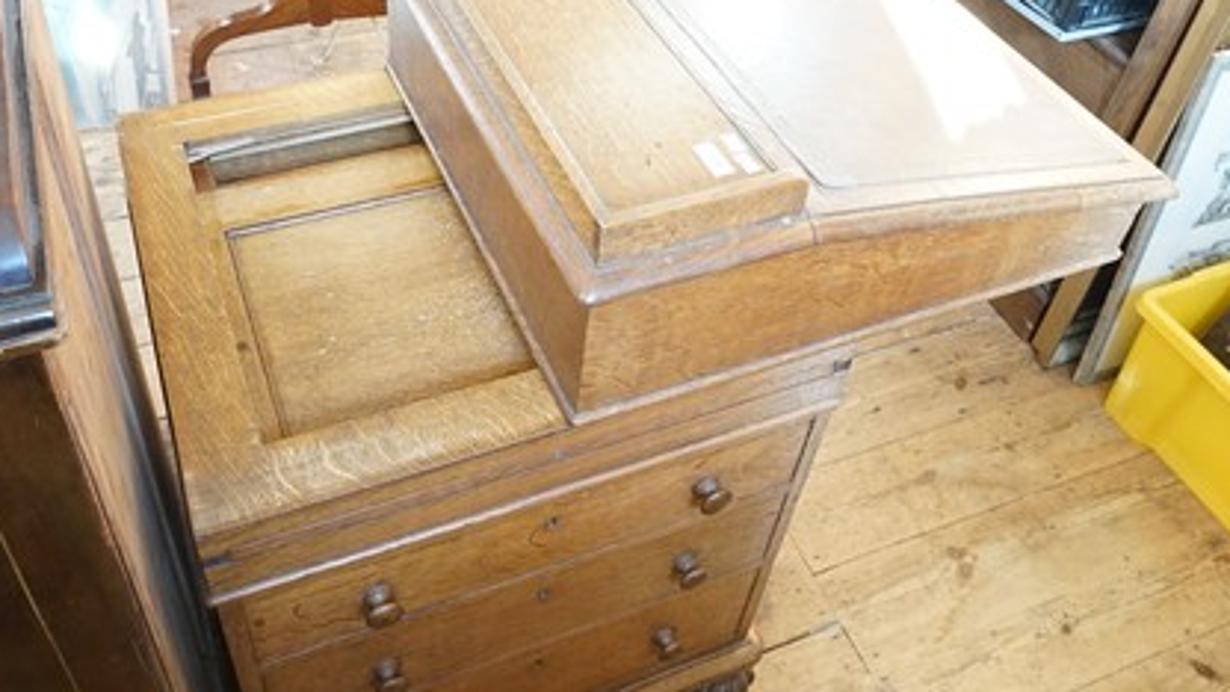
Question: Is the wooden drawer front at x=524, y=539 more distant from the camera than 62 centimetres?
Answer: Yep.

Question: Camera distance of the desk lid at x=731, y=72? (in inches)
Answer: 44.9 inches.

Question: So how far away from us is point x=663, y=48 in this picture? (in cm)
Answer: 115.1 centimetres.

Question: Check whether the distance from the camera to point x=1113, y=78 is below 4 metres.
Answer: Yep.

